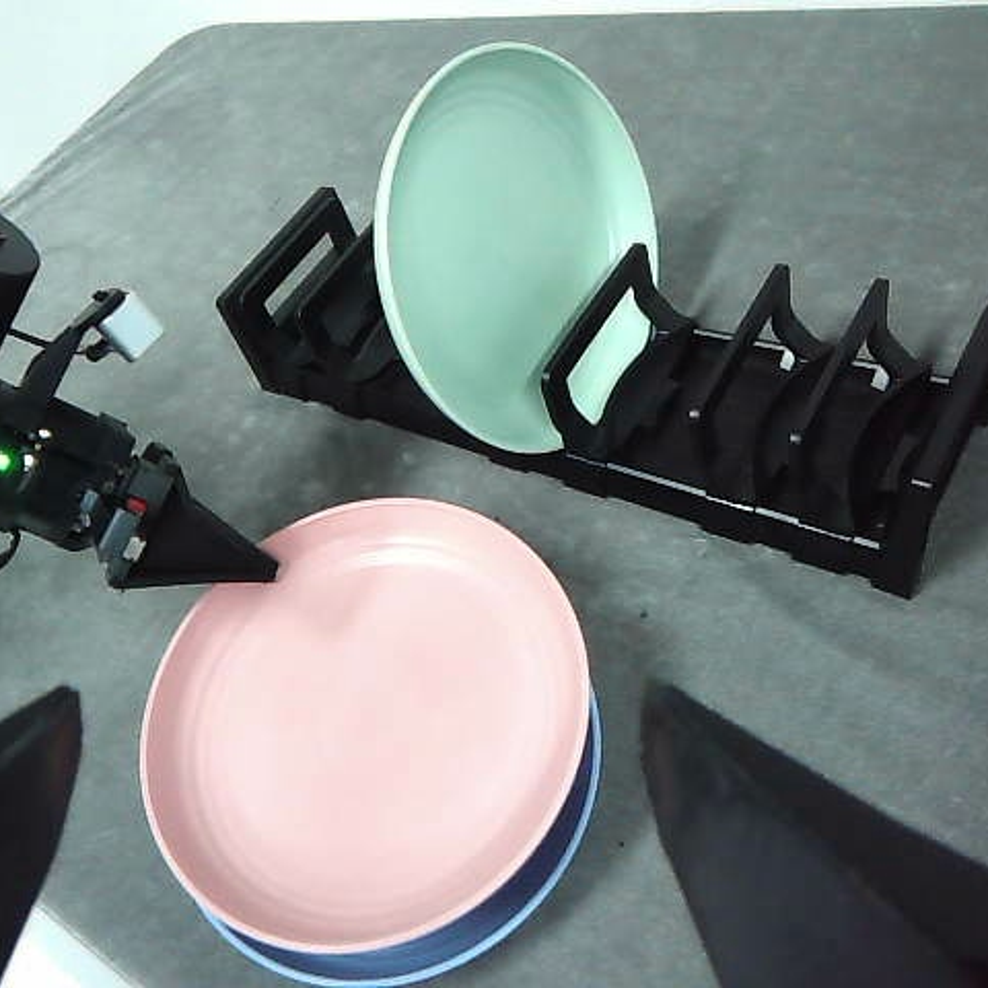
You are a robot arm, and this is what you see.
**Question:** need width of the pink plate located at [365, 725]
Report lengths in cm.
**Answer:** 20.3 centimeters

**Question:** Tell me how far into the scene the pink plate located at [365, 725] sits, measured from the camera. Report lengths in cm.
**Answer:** 42.5 centimeters

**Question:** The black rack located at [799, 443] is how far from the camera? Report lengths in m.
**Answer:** 0.382 meters

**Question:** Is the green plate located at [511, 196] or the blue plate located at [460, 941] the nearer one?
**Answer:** The blue plate

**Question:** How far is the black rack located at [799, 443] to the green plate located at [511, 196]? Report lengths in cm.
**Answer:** 19.2 centimeters

